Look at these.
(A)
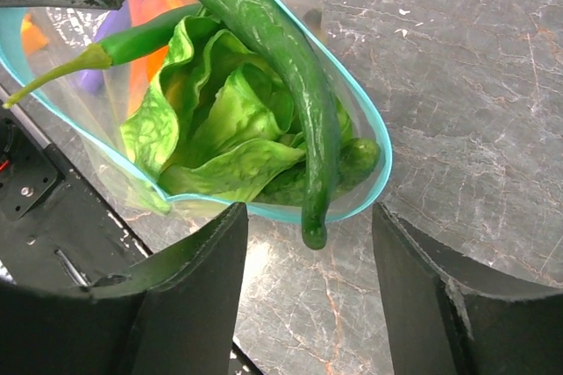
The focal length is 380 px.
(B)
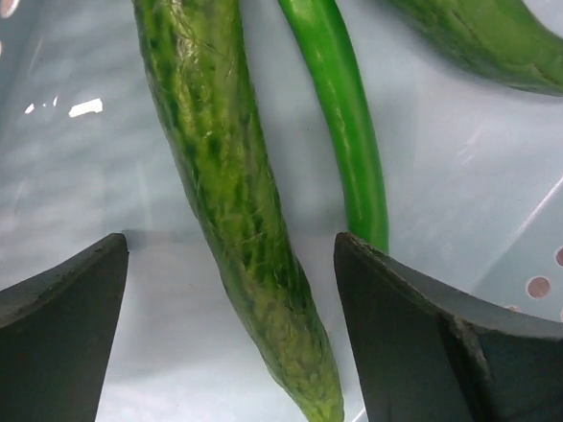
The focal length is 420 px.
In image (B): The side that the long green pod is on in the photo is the right.
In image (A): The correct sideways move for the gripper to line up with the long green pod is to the left.
